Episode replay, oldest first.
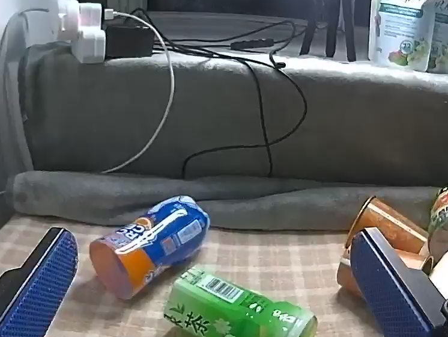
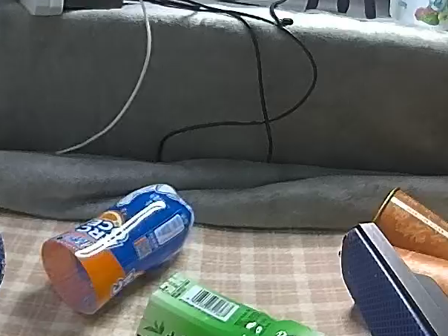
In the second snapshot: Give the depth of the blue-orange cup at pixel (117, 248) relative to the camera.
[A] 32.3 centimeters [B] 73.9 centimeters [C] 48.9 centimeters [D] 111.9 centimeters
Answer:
[A]
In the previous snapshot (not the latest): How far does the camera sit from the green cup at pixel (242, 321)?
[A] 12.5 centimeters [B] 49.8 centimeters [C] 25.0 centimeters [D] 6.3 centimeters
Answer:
[C]
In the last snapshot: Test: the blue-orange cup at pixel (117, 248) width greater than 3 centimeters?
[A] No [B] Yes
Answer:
[B]
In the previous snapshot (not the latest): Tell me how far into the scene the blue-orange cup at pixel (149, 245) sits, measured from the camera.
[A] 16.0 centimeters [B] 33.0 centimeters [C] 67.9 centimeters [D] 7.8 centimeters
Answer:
[B]
